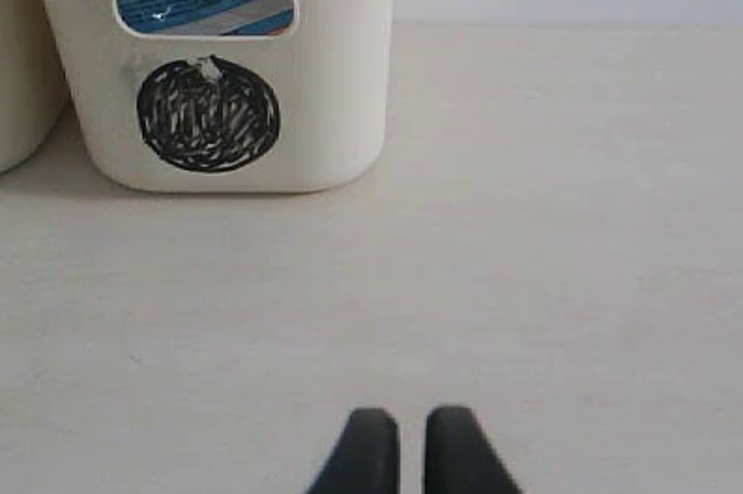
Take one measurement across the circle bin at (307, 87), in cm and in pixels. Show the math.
Physical size ≈ 15.6 cm
Opposite edges: (45, 3), (392, 3)
Size in the image = 392 - 45 = 347 px
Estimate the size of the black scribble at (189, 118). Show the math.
Physical size ≈ 6.6 cm
Opposite edges: (142, 125), (277, 106)
Size in the image = sqrt((277 - 142)^2 + (125 - 106)^2) = 136 px
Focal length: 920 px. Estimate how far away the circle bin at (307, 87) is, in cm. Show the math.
Distance from the camera = focal length * physical size / size in the image = 920 * 15.6 / 347 = 41.4 cm
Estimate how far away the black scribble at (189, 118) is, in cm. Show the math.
Distance from the camera = focal length * physical size / size in the image = 920 * 6.6 / 136 = 44.6 cm
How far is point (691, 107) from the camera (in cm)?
56.2
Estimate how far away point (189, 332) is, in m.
0.39
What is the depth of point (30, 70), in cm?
47.9
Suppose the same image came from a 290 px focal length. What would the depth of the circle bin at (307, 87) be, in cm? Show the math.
Distance from the camera = focal length * physical size / size in the image = 290 * 15.6 / 347 = 13.0 cm
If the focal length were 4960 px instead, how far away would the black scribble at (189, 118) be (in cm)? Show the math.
Distance from the camera = focal length * physical size / size in the image = 4960 * 6.6 / 136 = 240.7 cm
